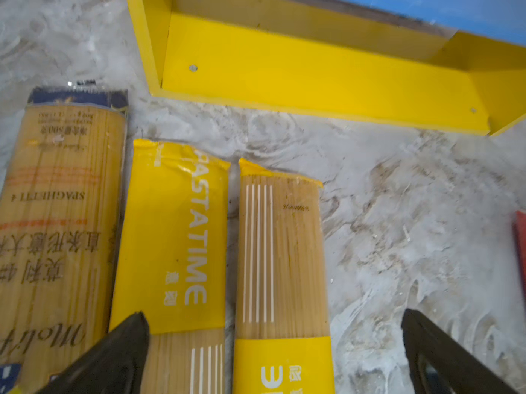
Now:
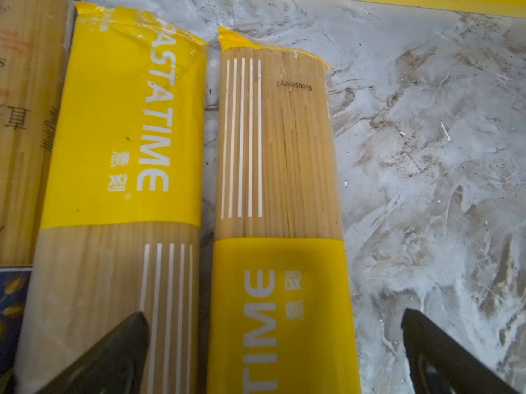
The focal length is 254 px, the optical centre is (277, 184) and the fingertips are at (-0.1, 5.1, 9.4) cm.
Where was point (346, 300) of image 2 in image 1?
[332, 385]
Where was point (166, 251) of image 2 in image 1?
[206, 353]
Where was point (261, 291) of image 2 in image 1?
[273, 383]
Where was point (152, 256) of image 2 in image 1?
[197, 359]
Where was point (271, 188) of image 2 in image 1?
[280, 296]
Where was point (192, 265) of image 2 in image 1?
[222, 361]
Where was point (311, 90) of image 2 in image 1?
[308, 210]
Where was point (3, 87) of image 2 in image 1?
[83, 217]
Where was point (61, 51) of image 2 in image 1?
[119, 175]
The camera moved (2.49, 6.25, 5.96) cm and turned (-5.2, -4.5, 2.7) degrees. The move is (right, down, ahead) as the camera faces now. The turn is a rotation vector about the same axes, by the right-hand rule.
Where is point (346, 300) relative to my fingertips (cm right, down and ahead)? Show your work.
Same point in image 1: (332, 385)
Lens distortion: small, but non-square pixels can throw off triangulation
Depth by eye ≈ 13.9 cm
Right of the camera ≈ 3.8 cm
Down from the camera ≈ 5.9 cm
From the fingertips = (right, down, depth) - fingertips = (3.8, 5.9, 13.9) - (-0.1, 5.1, 9.4) = (3.9, 0.8, 4.5) cm
Between the fingers? no
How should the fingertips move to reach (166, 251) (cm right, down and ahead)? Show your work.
Same point in image 1: (206, 353)
Lens distortion: small, but non-square pixels can throw off triangulation
Depth by eye ≈ 12.7 cm
Right of the camera ≈ -5.5 cm
Down from the camera ≈ 3.1 cm
From the fingertips = (right, down, depth) - fingertips = (-5.5, 3.1, 12.7) - (-0.1, 5.1, 9.4) = (-5.4, -2.0, 3.3) cm
Between the fingers? no
